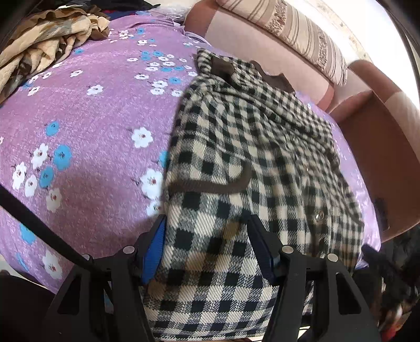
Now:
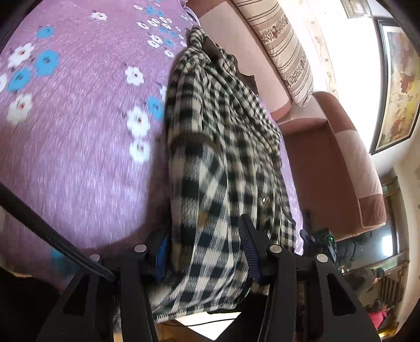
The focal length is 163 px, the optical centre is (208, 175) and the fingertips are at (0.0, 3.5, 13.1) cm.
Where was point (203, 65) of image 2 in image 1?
[217, 89]
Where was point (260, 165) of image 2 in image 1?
[309, 177]
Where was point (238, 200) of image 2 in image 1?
[279, 229]
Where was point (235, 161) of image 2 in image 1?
[275, 184]
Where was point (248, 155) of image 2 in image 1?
[288, 172]
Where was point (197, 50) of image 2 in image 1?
[205, 77]
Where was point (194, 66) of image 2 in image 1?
[202, 97]
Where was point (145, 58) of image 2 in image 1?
[150, 112]
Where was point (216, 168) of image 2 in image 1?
[229, 210]
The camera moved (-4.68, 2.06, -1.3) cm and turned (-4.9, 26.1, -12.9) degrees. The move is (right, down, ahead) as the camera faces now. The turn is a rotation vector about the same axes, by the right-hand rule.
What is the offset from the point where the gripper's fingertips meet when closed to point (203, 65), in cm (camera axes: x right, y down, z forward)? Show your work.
Match in image 1: (217, 89)
Lens distortion: too large to triangulate
Depth ~ 23.1 cm
Right of the camera ~ -1.0 cm
Down from the camera ~ -18.8 cm
Offset = (right, down, depth) - fingertips = (-1.0, -18.8, 23.1) - (0.0, 3.5, 13.1) = (-1.0, -22.3, 10.0) cm
Is that point where the fingertips would close? no
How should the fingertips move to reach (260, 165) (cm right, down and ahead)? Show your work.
Match in image 1: (309, 177)
Lens distortion: too large to triangulate
Depth ~ 27.2 cm
Right of the camera ~ 9.0 cm
Down from the camera ~ -1.7 cm
Offset = (right, down, depth) - fingertips = (9.0, -1.7, 27.2) - (0.0, 3.5, 13.1) = (9.0, -5.2, 14.1) cm
Is that point where the fingertips would close? no
